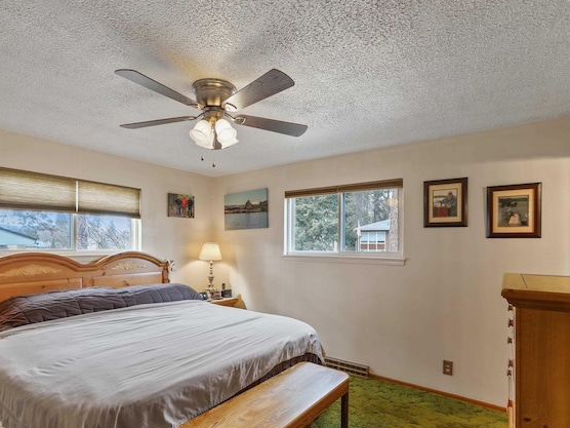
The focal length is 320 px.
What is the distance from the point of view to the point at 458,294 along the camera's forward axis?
282 centimetres

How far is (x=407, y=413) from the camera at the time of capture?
254 centimetres

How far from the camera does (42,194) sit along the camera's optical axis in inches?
118

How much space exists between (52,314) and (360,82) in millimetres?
2781

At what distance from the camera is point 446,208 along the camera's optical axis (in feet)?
9.60

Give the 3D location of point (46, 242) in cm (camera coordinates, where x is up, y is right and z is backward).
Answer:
(-28, -230, -306)

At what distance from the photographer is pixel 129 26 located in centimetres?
138

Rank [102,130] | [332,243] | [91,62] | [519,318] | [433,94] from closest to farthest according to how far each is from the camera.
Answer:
[519,318] → [91,62] → [433,94] → [102,130] → [332,243]

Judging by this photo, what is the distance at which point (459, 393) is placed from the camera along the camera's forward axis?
277 cm

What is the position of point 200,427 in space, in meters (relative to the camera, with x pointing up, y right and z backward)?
(-0.99, -0.39, -1.48)

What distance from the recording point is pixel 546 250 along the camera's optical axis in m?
2.49

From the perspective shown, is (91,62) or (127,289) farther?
(127,289)

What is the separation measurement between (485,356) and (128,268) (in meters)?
3.52

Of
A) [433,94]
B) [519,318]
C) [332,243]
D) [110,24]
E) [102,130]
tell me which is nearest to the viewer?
[519,318]

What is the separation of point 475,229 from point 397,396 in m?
1.60

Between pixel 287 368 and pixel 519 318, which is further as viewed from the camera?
pixel 287 368

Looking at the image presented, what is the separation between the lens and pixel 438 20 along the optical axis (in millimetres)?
1360

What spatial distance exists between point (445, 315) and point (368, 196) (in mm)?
1344

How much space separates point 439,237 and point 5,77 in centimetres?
336

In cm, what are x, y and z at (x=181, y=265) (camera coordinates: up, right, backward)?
(-67, -135, -419)

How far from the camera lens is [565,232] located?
8.00 feet

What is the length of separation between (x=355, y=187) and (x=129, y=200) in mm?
2560
